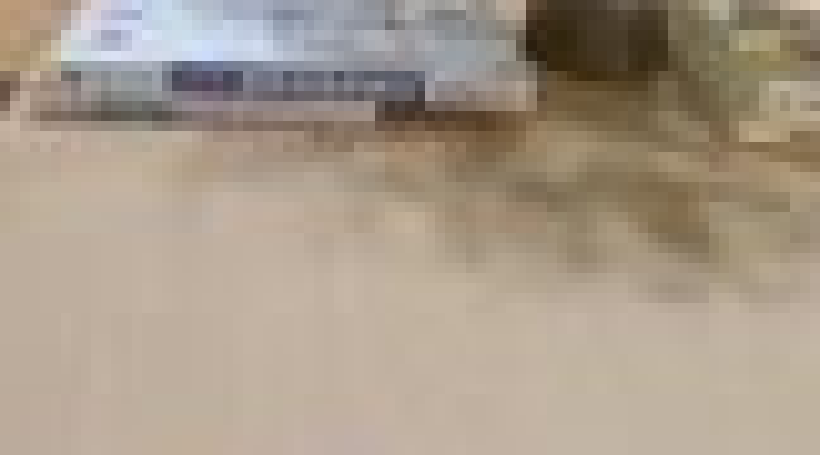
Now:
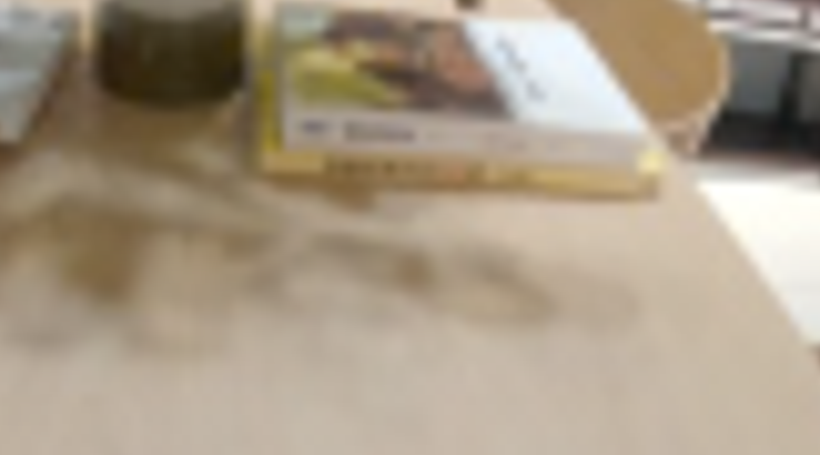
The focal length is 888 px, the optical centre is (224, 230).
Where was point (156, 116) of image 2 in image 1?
[609, 91]
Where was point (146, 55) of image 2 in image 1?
[599, 33]
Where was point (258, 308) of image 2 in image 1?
[813, 257]
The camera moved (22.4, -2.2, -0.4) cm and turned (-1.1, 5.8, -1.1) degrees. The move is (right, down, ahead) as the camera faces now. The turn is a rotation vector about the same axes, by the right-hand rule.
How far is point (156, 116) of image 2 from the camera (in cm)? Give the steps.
In image 1: (609, 91)
Lens distortion: too large to triangulate
Depth by eye ~ 51.6 cm
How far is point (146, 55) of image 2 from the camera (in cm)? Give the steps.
In image 1: (599, 33)
Lens distortion: too large to triangulate
Depth by eye ~ 51.7 cm
